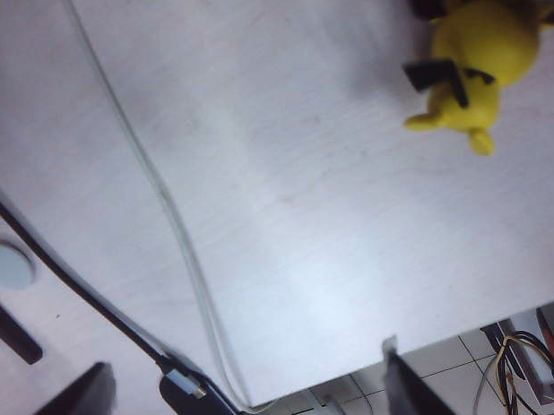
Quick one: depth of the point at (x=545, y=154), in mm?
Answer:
Approximately 168 millimetres.
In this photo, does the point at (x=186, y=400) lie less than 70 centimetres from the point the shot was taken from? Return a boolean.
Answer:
True
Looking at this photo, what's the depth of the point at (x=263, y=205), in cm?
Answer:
Looks like 20.5 centimetres.
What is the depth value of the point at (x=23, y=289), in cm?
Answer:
Somewhere near 26.6 centimetres.
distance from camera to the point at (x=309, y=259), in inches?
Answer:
The camera is 8.4 inches from the point at (x=309, y=259).
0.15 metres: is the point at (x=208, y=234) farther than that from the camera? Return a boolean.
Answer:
True
